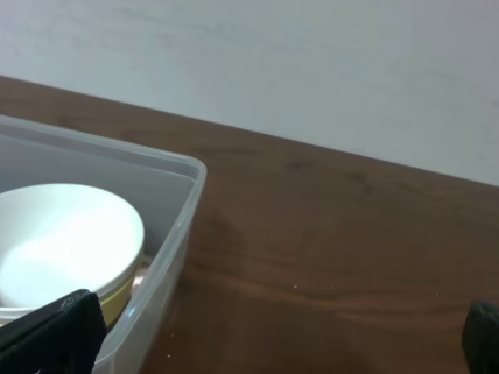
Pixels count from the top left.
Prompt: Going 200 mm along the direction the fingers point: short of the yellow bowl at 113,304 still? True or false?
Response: false

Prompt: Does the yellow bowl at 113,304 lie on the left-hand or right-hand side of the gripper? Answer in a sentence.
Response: In this image, the yellow bowl at 113,304 sits on the gripper's left.

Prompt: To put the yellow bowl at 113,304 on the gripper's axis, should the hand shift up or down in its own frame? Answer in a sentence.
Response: In gripper coordinates, the vertical direction toward the yellow bowl at 113,304 is down.

